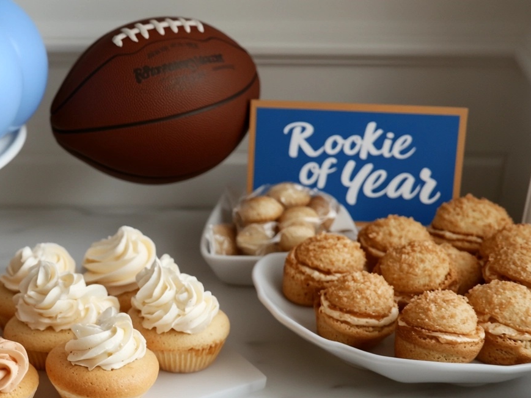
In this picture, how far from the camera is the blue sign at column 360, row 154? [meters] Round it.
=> Roughly 1.3m
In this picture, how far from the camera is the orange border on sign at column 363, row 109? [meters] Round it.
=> Roughly 1.3m
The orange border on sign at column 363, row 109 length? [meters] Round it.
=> Roughly 0.2m
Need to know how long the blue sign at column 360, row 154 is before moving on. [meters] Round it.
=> Roughly 0.2m
